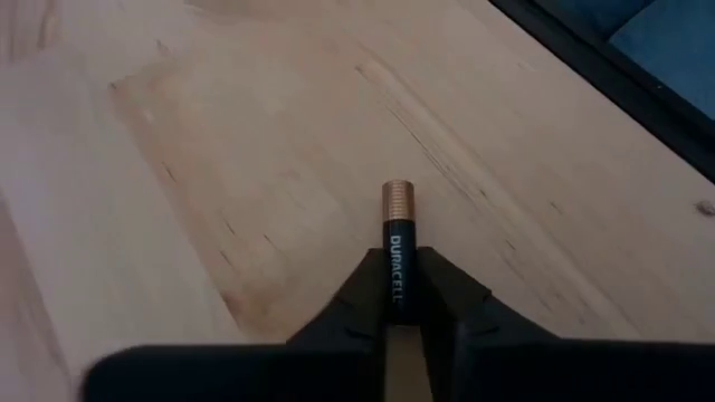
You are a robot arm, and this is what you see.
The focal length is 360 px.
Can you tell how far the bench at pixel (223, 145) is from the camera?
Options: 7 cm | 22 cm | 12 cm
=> 12 cm
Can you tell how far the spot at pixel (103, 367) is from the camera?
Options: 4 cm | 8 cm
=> 4 cm
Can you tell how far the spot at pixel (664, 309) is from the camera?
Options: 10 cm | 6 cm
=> 10 cm
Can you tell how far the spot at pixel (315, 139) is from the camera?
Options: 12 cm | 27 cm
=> 12 cm
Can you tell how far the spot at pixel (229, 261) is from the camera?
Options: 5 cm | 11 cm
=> 11 cm
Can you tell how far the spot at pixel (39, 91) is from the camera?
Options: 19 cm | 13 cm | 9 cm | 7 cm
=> 13 cm
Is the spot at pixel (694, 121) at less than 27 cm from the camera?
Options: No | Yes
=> Yes
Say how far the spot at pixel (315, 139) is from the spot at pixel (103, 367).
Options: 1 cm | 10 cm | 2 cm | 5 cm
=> 10 cm
